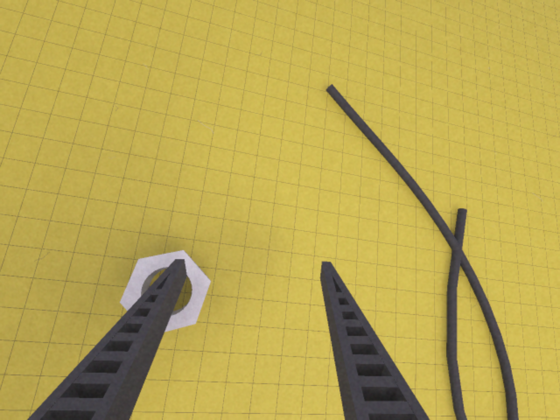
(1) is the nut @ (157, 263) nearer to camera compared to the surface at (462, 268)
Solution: Yes
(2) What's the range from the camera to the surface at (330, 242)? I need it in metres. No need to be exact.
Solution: 0.20m
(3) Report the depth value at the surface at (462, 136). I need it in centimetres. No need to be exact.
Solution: 25cm
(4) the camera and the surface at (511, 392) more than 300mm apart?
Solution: No
